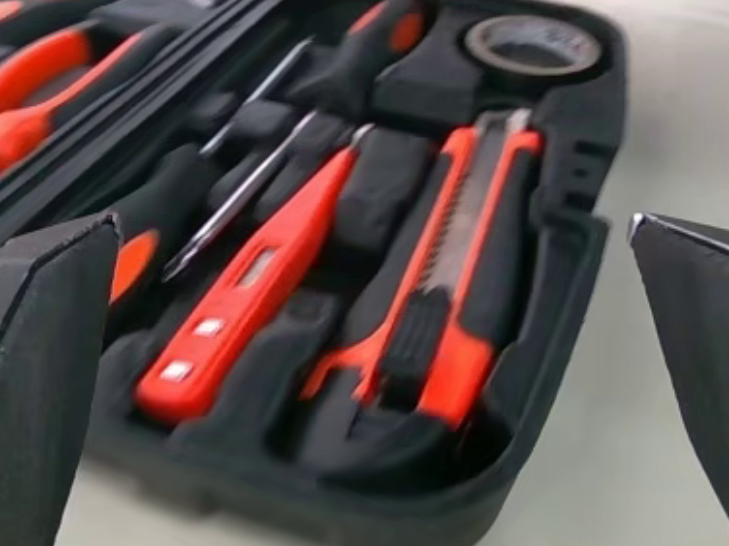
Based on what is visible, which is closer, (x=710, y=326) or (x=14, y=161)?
(x=710, y=326)

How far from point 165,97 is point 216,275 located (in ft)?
0.251

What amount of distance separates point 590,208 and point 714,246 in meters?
0.132

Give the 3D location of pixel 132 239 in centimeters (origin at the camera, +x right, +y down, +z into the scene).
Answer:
(-6.2, -0.9, 20.0)

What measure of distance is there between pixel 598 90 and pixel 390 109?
71 mm

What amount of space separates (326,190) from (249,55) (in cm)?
9.3

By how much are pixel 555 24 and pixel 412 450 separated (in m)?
0.212

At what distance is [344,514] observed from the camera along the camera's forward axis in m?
0.142

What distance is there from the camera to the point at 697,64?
33.6 centimetres

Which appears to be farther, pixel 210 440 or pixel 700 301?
pixel 210 440

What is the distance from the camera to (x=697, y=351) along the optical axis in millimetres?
90

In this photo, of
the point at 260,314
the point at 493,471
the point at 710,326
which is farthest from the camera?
the point at 260,314

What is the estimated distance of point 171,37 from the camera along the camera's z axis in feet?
0.910

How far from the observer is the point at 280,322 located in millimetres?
183

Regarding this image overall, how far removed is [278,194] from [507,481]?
0.359 ft

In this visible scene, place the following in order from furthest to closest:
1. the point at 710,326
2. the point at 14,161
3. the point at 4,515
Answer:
the point at 14,161
the point at 710,326
the point at 4,515

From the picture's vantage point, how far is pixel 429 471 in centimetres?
16.0

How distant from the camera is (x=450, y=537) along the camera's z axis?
0.500 feet

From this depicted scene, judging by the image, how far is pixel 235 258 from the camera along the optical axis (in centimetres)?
19.9

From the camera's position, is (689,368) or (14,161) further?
(14,161)

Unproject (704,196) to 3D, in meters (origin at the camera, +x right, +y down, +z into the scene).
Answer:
(0.114, -0.026, 0.263)

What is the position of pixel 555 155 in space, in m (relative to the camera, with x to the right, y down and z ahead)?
(0.057, -0.036, 0.232)

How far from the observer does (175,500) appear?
0.173m
